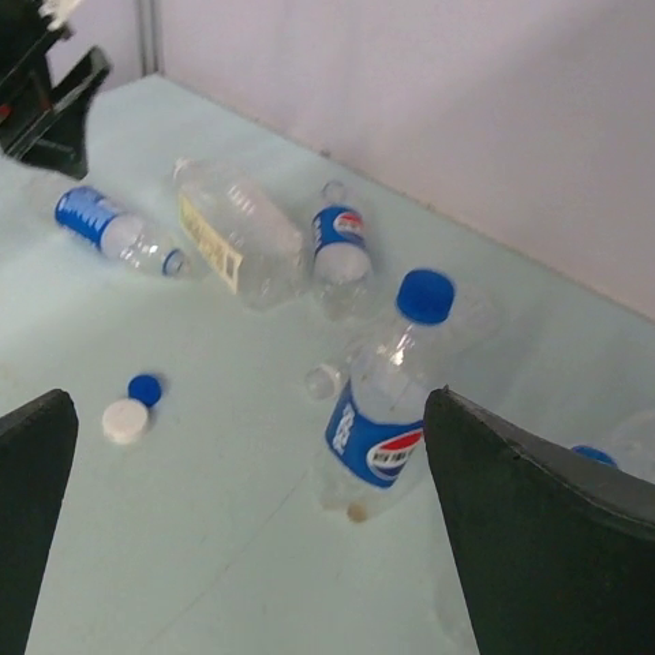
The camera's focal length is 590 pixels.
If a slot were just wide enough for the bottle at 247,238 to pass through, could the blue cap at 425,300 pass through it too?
Yes.

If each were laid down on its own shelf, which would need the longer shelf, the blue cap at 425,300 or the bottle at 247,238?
The bottle.

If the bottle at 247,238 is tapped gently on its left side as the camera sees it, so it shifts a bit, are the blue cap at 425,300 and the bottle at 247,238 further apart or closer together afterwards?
Closer together.

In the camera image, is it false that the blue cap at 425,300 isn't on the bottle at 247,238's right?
Yes.

